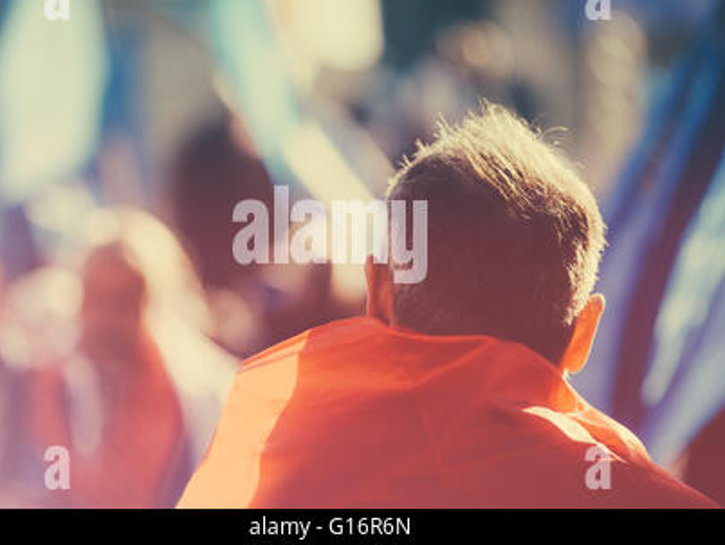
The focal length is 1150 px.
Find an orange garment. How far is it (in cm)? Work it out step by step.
Pixel: (417, 430)
Opposite edges: (222, 419), (709, 502)
Apparent size = sqrt((709 - 222)^2 + (502 - 419)^2) = 494 px
Physical size: about 38.0 cm
Distance from the camera = focal length * physical size / apparent size = 1150 * 38.0 / 494 = 88.5 cm
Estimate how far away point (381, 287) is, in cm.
96.9
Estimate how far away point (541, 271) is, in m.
0.912
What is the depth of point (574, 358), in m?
0.943
